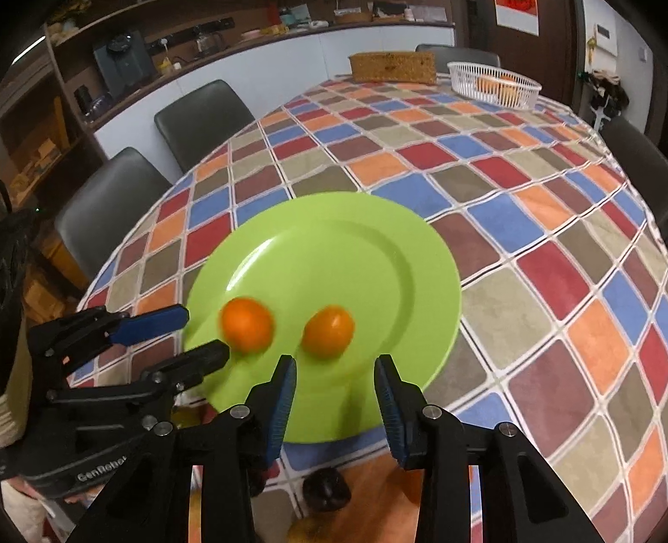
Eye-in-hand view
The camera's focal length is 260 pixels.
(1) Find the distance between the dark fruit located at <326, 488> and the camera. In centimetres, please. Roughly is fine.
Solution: 11 cm
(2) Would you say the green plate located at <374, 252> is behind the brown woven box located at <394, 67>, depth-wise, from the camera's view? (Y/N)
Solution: N
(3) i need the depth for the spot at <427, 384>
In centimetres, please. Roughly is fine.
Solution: 13 cm
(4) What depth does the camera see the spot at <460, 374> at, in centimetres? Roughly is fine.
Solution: 15 cm
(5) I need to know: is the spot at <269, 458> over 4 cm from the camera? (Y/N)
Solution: Y
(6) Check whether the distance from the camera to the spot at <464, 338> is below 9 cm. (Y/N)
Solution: N
